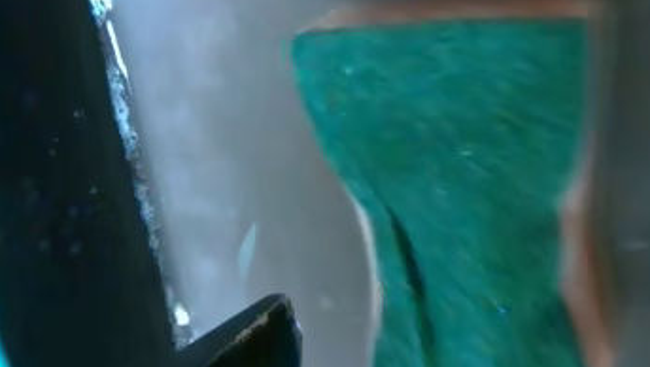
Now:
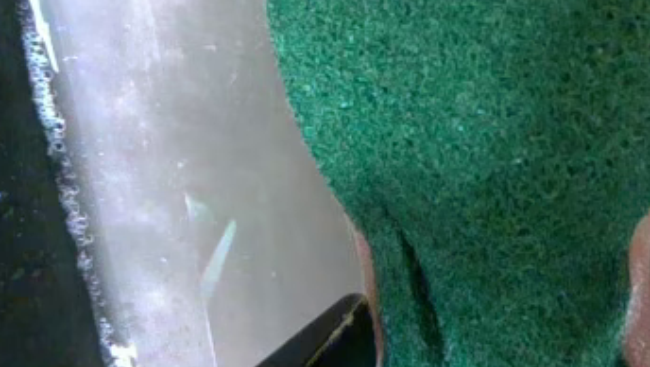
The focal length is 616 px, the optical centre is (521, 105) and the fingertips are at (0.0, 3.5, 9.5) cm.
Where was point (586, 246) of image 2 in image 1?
[521, 214]
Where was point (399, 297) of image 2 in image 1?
[390, 254]
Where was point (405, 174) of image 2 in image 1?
[388, 166]
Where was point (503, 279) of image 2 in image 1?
[461, 239]
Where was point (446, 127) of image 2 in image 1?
[415, 131]
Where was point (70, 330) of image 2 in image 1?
[145, 294]
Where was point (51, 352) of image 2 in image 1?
[132, 311]
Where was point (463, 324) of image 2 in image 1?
[437, 272]
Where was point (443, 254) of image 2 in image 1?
[419, 222]
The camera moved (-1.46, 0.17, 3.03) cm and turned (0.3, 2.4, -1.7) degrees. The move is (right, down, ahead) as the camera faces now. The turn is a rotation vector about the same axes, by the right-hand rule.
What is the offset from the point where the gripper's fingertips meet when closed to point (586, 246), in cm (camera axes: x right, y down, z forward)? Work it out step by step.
Match in image 1: (521, 214)
Lens distortion: small
Corrected for the turn = (521, 214) rotated by (-0.3, -2.4, 1.7) degrees = (492, 217)
Shift in x = 492 - 586 = -94 px
Pixels from centre = 492 - 521 = -29 px
Depth = (focal length * move right - pixels from centre * move ahead) / shift = (616 * (-1.46) - (-29) * 3.03) / (-94) = (-899.36 - (-87.87)) / (-94) = -811.49 / (-94) = 8.6 cm
Right of the camera = (x - centre x) * depth / focal length = (586 - 521) * 8.6 / 616 = 0.9 cm
Down from the camera = (y - centre y) * depth / focal length = (246 - 105) * 8.6 / 616 = 2.0 cm
From the fingertips = (right, down, depth) - fingertips = (0.9, 2.0, 8.6) - (0.0, 3.5, 9.5) = (0.9, -1.5, -0.9) cm
Between the fingers? maybe
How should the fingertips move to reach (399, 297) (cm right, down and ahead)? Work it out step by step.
Match in image 1: (390, 254)
Lens distortion: small
Corrected for the turn = (390, 254) rotated by (-0.3, -2.4, 1.7) degrees = (358, 255)
Shift in y = 255 - 297 = -42 px
Pixels from centre = 255 - 105 = 150 px
Depth = (focal length * move down - pixels from centre * move ahead) / shift = (616 * 0.17 - 150 * 3.03) / (-42) = (104.72 - 454.5) / (-42) = -349.78 / (-42) = 8.3 cm
Right of the camera = (x - centre x) * depth / focal length = (399 - 521) * 8.3 / 616 = -1.6 cm
Down from the camera = (y - centre y) * depth / focal length = (297 - 105) * 8.3 / 616 = 2.6 cm
From the fingertips = (right, down, depth) - fingertips = (-1.6, 2.6, 8.3) - (0.0, 3.5, 9.5) = (-1.6, -0.9, -1.2) cm
Between the fingers? maybe
